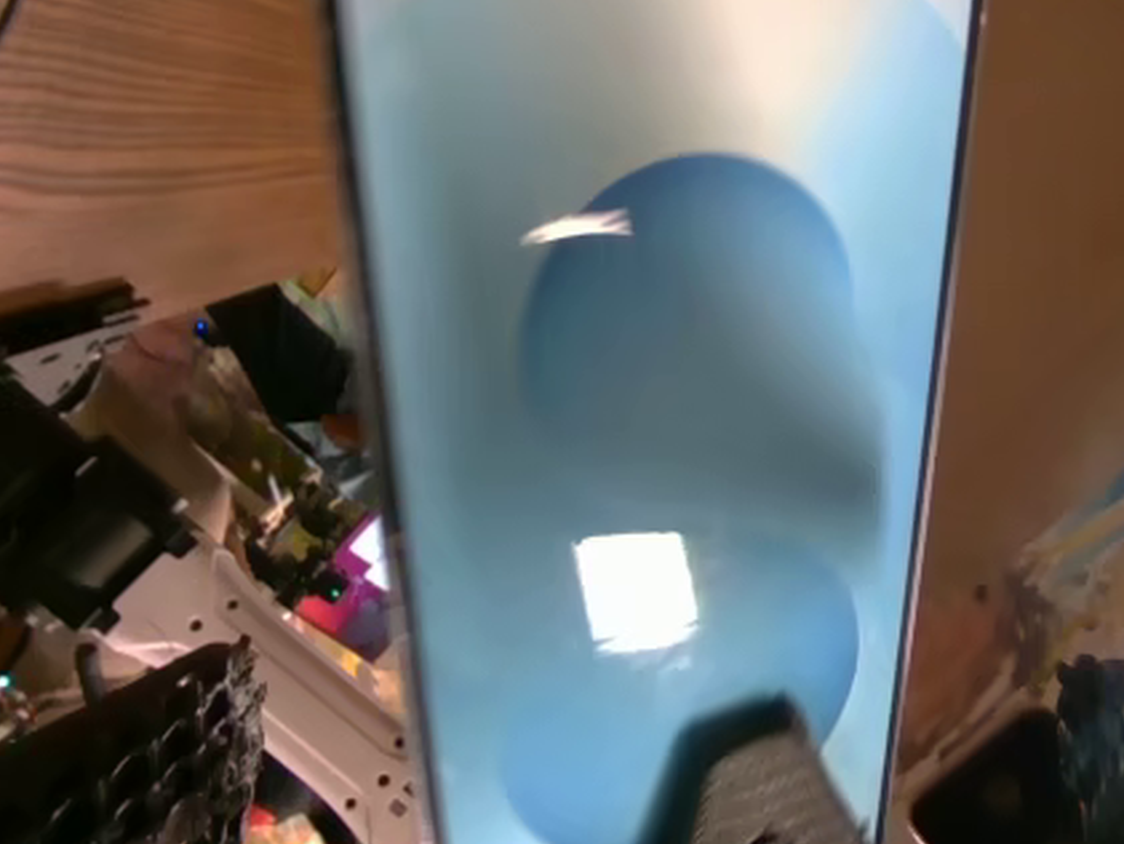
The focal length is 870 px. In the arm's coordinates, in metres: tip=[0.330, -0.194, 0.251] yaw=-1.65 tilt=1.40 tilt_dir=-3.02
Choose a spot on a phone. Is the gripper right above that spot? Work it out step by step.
Phone: at (655, 359)
Going straight down, the gripper lands at: (528, 576)
Error right in the picture ≈ 0.025 m
Error up in the picture ≈ -0.005 m, after correcting for the viewing angle (in raw pixels, the point is above the landing spot)
Picture right, in the arm's axes = (cos(yaw), sin(yaw)) = (cos(-1.65), sin(-1.65)) = (-0.079, -0.997)
Picture up, in the arm's axes = (-sin(yaw), cos(yaw)) = (0.997, -0.079)
Move = error right * picture right + error up * picture up = 0.025 * (-0.079, -0.997) + (-0.005) * (0.997, -0.079) = (-0.007, -0.025) m
Target = tip + move = (0.330, -0.194) + (-0.007, -0.025) = (0.323, -0.219) m
Distance to move = sqrt((-0.007)^2 + (-0.025)^2) = 0.026 m
Lined up (within 0.02 m)? 0.026 >= 0.02, so no
